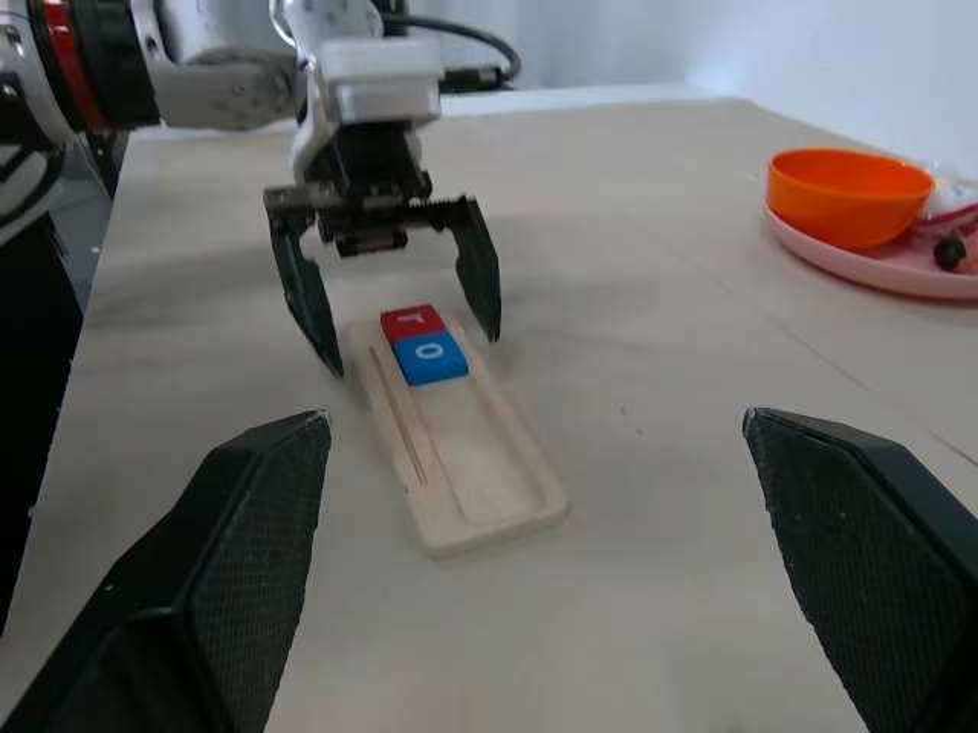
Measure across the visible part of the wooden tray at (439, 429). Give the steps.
Actual size ≈ 6.0 cm
Edges: (391, 448), (511, 403)
Apparent size = sqrt((511 - 391)^2 + (448 - 403)^2) = 128 px
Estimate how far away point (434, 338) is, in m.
0.308
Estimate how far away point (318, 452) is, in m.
0.096
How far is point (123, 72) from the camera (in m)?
0.272
